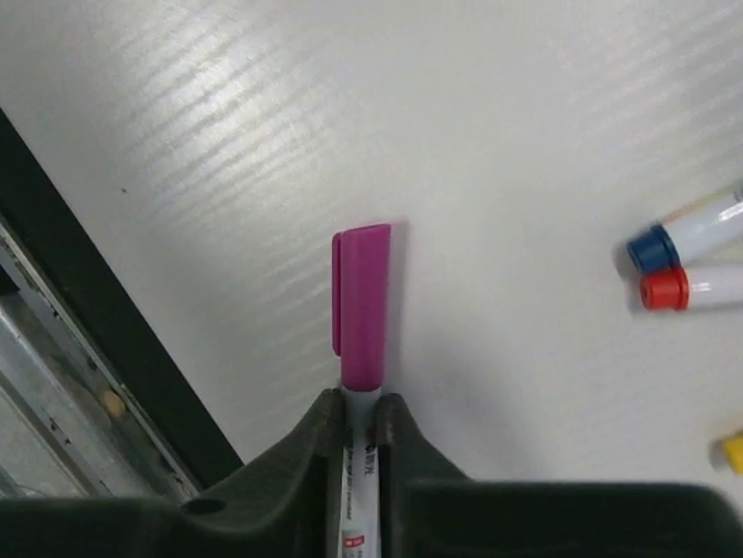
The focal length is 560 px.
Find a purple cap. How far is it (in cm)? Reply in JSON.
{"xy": [362, 250], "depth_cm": 12.6}
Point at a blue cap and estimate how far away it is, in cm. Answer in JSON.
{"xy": [652, 252], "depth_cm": 12.1}
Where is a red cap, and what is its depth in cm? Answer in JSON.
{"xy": [664, 289], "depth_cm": 12.3}
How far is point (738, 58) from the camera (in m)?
0.109
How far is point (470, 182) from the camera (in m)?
0.125
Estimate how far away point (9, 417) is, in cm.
16.9
